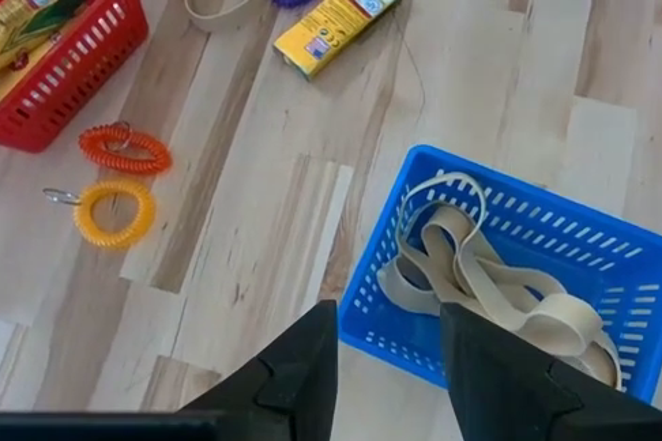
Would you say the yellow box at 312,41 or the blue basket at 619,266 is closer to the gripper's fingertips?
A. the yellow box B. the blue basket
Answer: B
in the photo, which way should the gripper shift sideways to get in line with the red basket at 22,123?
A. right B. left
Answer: B
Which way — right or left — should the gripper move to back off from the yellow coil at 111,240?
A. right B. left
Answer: A
